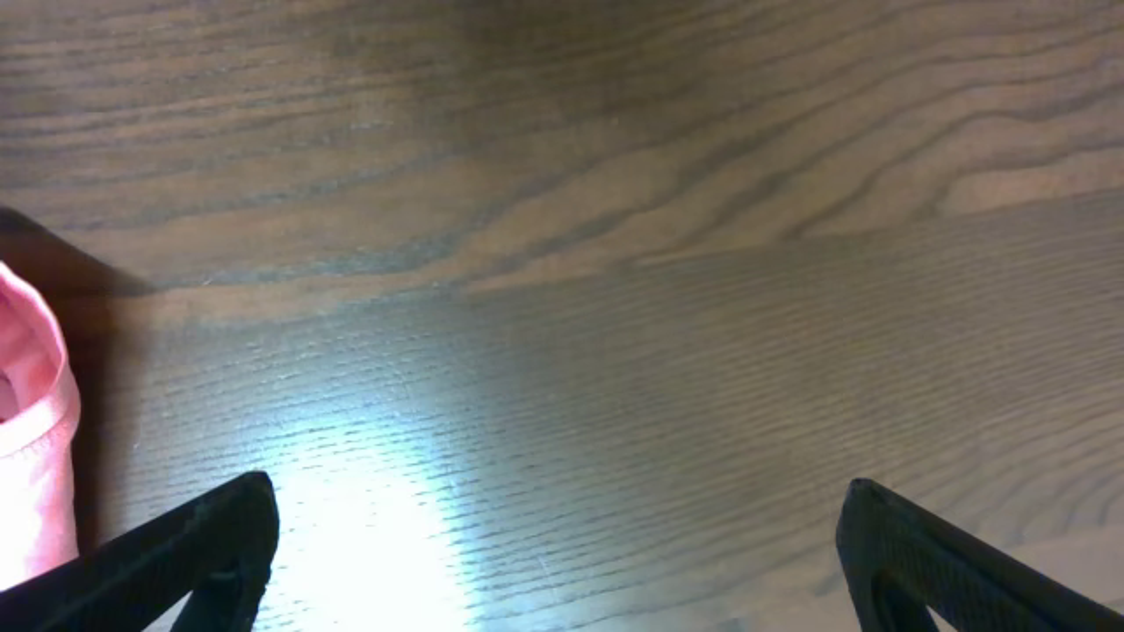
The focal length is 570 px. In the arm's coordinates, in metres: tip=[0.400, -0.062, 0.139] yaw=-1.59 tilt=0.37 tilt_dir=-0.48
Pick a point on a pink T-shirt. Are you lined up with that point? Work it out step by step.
Pink T-shirt: at (41, 406)
Spot straight below the gripper: (498, 361)
Gap right in the image ≈ -0.160 m
Gap up in the image ≈ -0.009 m
Image right, in the arm's axes = (cos(yaw), sin(yaw)) = (cos(-1.59), sin(-1.59)) = (-0.019, -1.000)
Image up, in the arm's axes = (-sin(yaw), cos(yaw)) = (1.000, -0.019)
Move = gap right × image right + gap up × image up = -0.160 × (-0.019, -1.000) + (-0.009) × (1.000, -0.019) = (-0.006, 0.160) m
Target = tip + move = (0.400, -0.062) + (-0.006, 0.160) = (0.394, 0.098) m
Length of the move = √((-0.006)² + 0.160²) = 0.160 m
Lined up (within 0.02 m)? 0.160 ≥ 0.02, so no
